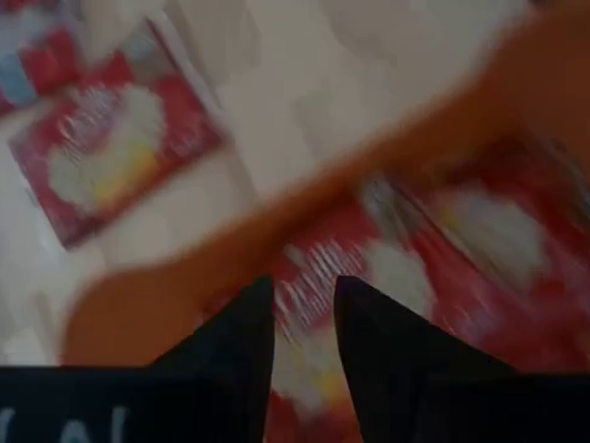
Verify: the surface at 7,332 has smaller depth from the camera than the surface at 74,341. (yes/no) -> no
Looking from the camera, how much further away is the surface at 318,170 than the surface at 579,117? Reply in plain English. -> The surface at 318,170 is 93 mm farther back.
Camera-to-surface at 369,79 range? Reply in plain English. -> Maybe 257 mm.
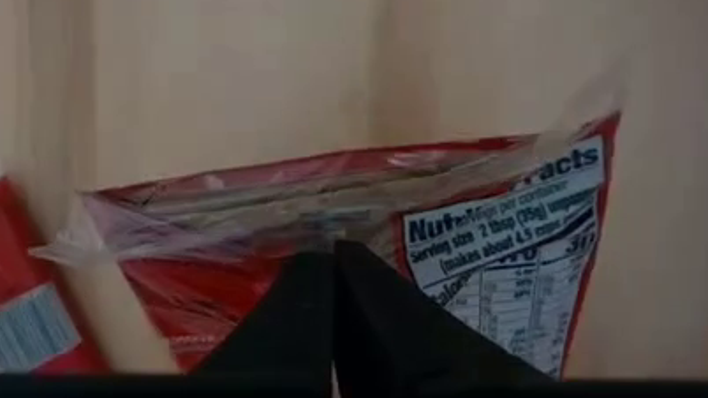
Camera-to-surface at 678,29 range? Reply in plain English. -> Maybe 207 mm.
